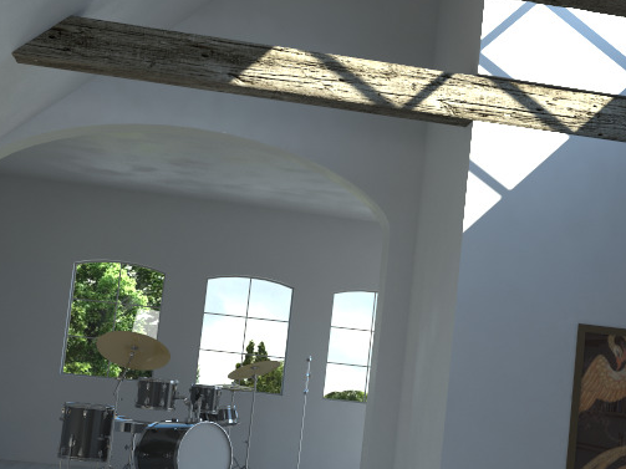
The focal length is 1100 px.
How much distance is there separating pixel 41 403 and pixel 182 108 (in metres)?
5.71

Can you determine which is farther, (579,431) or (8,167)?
(8,167)

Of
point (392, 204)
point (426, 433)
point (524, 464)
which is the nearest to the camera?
point (524, 464)

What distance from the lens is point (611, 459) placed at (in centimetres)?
566

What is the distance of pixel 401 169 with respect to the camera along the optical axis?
277 inches

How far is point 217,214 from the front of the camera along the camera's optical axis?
39.6 ft

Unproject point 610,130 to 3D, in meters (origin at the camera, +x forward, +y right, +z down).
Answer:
(5.89, 1.61, -0.57)

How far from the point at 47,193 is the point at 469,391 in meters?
7.33

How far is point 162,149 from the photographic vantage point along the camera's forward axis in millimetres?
9498

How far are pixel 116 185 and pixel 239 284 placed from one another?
1.67 metres

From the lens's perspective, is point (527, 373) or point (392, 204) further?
point (392, 204)

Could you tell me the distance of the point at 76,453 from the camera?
9.35 m

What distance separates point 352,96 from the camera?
5757 millimetres

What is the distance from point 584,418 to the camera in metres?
5.67

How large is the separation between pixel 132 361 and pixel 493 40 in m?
4.92

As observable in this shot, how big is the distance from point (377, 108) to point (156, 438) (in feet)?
15.6

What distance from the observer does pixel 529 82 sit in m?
5.89

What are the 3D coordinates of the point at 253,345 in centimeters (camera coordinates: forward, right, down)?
(1204, -65, 121)

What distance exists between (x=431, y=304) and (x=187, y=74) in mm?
1881

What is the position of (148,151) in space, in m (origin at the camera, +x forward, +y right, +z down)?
(9.63, -1.40, -0.71)

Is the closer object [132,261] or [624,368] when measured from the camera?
[624,368]

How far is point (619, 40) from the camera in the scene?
234 inches

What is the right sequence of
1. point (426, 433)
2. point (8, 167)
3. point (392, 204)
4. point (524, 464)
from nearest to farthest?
point (524, 464)
point (426, 433)
point (392, 204)
point (8, 167)
